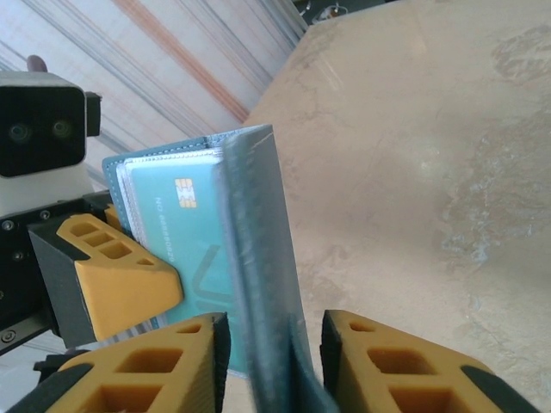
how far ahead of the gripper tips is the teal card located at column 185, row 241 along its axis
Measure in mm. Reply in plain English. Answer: 40 mm from the fingertips.
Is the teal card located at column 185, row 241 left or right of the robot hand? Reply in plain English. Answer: I'm going with left.
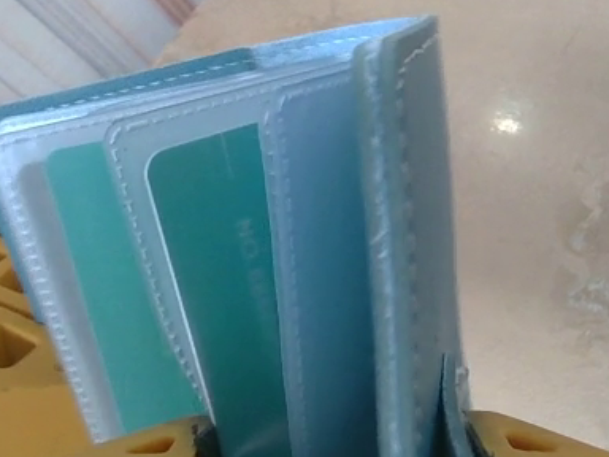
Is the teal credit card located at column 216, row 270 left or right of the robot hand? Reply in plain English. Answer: I'm going with left.
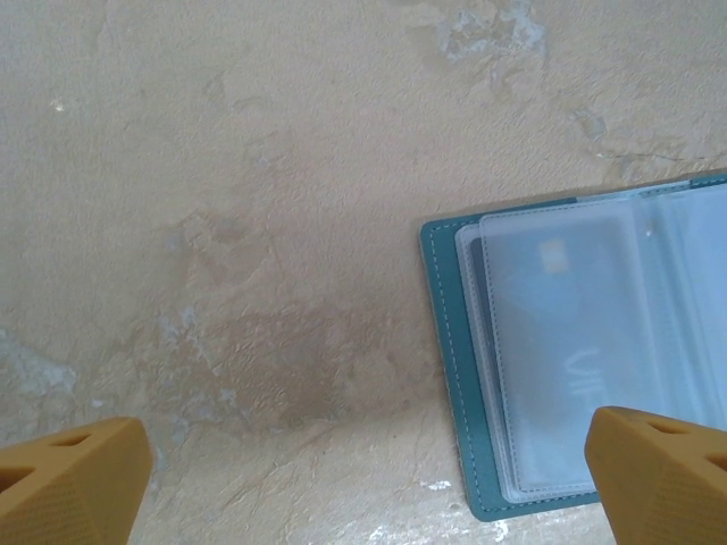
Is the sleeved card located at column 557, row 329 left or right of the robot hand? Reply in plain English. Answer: I'm going with right.
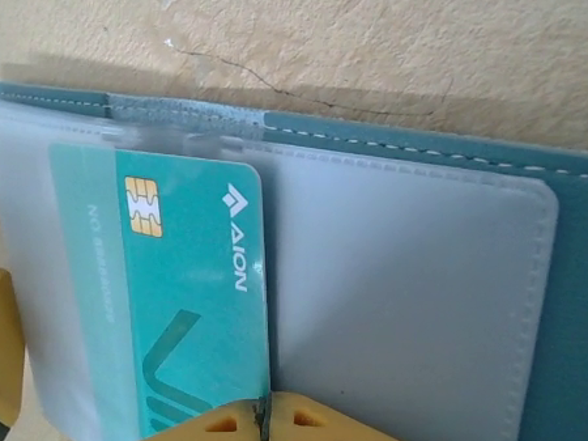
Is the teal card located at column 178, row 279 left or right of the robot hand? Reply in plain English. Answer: I'm going with left.
